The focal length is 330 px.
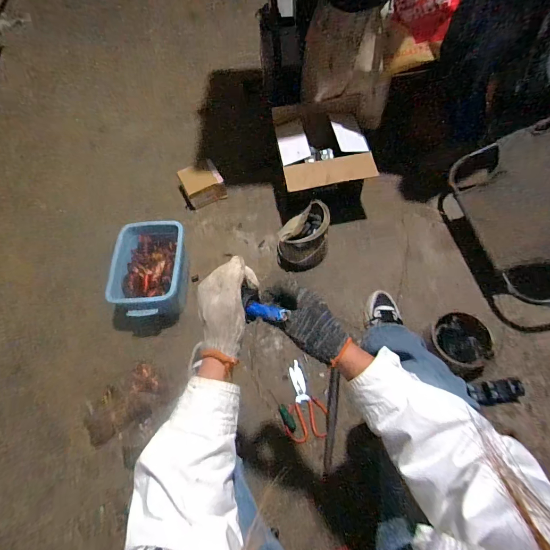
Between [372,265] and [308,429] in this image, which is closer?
[308,429]

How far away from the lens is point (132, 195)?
4.208ft

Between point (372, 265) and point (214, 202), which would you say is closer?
point (372, 265)

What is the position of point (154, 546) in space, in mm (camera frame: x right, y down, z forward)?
(-117, 265, 323)

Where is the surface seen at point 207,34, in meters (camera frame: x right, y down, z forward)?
(-0.359, -1.271, 1.753)

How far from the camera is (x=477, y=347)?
86.9 cm

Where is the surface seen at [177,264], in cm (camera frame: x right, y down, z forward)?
(-28.5, -3.0, 96.7)

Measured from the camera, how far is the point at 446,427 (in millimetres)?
372

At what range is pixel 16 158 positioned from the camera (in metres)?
1.451

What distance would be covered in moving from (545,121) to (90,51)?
1.996 meters

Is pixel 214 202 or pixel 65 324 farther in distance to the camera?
pixel 214 202

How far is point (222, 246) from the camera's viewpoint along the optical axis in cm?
115.0

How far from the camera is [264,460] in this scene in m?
0.848

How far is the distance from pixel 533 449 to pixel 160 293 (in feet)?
3.492

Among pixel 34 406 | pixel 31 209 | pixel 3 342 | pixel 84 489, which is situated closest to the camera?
pixel 84 489

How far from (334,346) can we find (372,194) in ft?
2.799

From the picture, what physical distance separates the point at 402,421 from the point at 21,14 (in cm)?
269.5

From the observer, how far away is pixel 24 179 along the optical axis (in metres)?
1.374

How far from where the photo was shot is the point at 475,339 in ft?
2.873

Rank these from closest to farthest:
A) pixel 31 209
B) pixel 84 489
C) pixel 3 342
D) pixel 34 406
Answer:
pixel 84 489, pixel 34 406, pixel 3 342, pixel 31 209

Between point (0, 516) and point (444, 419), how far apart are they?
1069 mm

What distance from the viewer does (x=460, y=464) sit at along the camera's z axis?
0.355 metres

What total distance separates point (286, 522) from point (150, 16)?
2.366 metres
